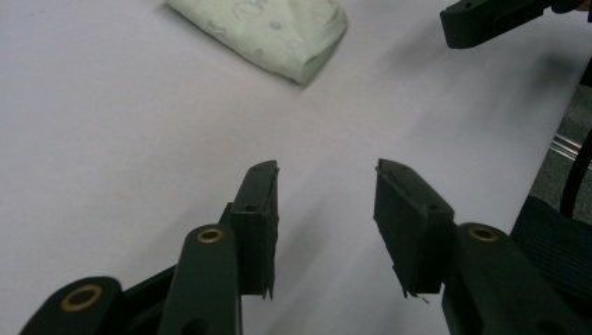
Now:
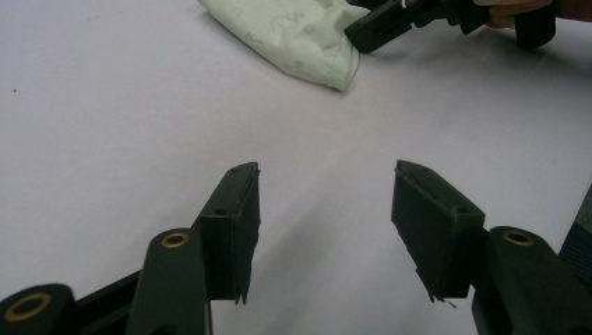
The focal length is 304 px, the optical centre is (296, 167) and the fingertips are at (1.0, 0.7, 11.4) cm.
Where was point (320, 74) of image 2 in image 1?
[279, 63]
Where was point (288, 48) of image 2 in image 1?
[250, 35]
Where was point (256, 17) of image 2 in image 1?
[217, 4]
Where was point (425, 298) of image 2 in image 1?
[400, 293]
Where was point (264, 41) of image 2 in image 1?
[227, 28]
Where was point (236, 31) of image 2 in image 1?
[196, 19]
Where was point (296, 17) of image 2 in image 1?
[259, 2]
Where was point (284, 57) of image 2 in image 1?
[246, 45]
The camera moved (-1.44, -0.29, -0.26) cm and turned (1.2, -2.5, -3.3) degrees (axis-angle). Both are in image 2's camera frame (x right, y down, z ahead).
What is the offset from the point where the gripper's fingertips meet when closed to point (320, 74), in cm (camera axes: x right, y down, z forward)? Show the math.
Match in image 1: (279, 63)
Lens distortion: small
Without the rotation = (279, 63) rotated by (-1.2, 2.5, 3.3) degrees = (298, 70)
Disparity in x = 298 − 320 = -22 px
Pixels from centre = 298 − 296 = 2 px
Depth = (focal length × move right − pixels from centre × move ahead) ÷ disparity = (304 × (-1.44) − 2 × (-0.26)) ÷ (-22) = (-437.76 − (-0.52)) ÷ (-22) = -437.24 ÷ (-22) = 19.9 cm
Right of the camera = (x − centre x) × depth ÷ focal length = (320 − 296) × 19.9 ÷ 304 = 1.6 cm
Down from the camera = (y − centre y) × depth ÷ focal length = (74 − 167) × 19.9 ÷ 304 = -6.1 cm
Offset = (right, down, depth) − fingertips = (1.6, -6.1, 19.9) − (1.0, 0.7, 11.4) = (0.6, -6.8, 8.5) cm
Between the fingers? no
